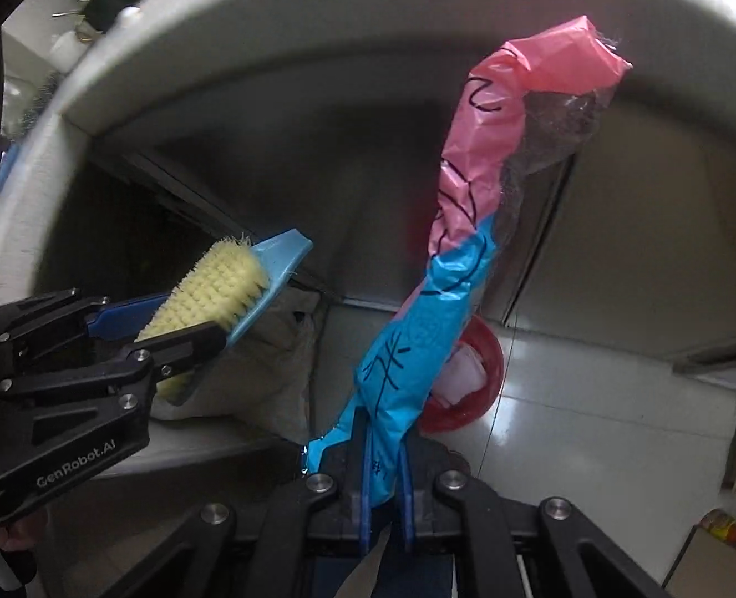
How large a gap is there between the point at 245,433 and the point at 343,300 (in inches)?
14.03

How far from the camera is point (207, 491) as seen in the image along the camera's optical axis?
1.396 feet

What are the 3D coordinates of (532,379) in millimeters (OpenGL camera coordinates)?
(354, -168, -652)

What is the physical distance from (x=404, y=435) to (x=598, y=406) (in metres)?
0.741

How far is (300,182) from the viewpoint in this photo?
0.254 metres

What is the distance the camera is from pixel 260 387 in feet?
2.054

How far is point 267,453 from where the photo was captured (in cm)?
57.0

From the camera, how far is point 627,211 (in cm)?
16.4

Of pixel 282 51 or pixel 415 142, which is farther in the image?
pixel 415 142

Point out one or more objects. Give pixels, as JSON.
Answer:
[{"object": "red bin", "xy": [483, 377]}]

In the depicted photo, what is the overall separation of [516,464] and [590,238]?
23.08 inches

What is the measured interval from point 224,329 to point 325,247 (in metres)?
0.303

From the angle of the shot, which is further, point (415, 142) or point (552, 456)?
point (552, 456)

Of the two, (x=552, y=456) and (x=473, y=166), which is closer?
(x=473, y=166)

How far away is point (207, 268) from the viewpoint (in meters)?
0.137

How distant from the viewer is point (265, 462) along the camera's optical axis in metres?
0.571

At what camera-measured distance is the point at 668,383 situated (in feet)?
1.800

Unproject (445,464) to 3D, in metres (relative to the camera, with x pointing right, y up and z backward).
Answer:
(0.020, -0.043, -0.079)
